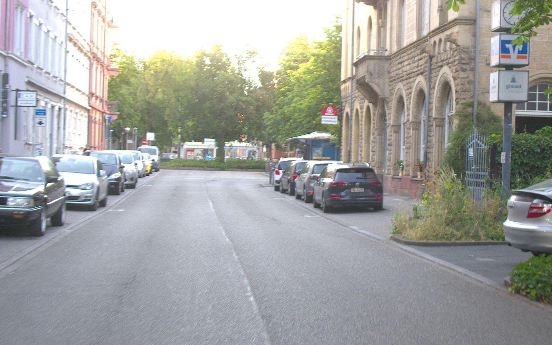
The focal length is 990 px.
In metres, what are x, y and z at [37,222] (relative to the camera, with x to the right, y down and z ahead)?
(-4.11, 0.85, 17.08)

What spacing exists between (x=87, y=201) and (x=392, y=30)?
18164 millimetres

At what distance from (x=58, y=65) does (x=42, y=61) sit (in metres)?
5.58

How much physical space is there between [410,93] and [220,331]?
28.9 m

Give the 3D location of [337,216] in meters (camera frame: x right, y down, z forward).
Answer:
(1.67, 1.19, 27.01)

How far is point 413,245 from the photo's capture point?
18.0 meters

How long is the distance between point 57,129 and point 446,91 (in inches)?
985

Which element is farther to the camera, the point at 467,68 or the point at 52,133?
the point at 52,133

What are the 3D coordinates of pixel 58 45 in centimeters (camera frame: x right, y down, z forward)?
(-1097, -634, 5003)

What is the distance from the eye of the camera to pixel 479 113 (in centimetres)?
2856

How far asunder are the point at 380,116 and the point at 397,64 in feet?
19.4

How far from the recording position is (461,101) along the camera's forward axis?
101 ft

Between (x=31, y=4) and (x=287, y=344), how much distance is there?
35030mm

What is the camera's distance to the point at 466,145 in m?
28.2

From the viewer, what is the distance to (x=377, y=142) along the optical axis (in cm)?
4444

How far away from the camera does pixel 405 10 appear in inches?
1491

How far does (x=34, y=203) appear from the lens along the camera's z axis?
16.9 meters

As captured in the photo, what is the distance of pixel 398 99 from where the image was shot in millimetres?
38711

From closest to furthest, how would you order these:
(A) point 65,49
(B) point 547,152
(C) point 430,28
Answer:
(B) point 547,152, (C) point 430,28, (A) point 65,49

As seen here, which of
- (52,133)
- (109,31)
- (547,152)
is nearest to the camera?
(547,152)

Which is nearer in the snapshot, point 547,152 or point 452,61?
point 547,152

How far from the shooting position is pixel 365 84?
41.3 m
